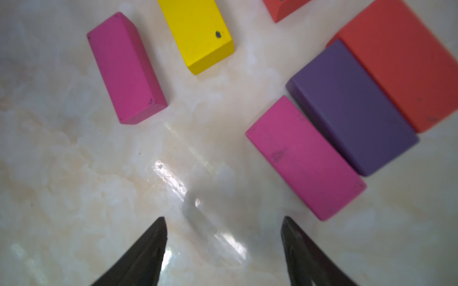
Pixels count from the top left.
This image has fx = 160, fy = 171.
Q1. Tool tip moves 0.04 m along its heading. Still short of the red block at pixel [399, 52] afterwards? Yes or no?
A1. No

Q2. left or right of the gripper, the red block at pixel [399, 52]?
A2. Right!

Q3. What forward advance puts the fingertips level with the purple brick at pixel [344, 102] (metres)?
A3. About 0.016 m, forward only.

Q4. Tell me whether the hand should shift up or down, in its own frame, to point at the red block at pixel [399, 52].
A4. For pointing at the red block at pixel [399, 52], the required vertical shift in the tool frame is up.

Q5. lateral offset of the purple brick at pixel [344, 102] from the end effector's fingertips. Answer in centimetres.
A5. Roughly 5.9 cm right for the purple brick at pixel [344, 102].

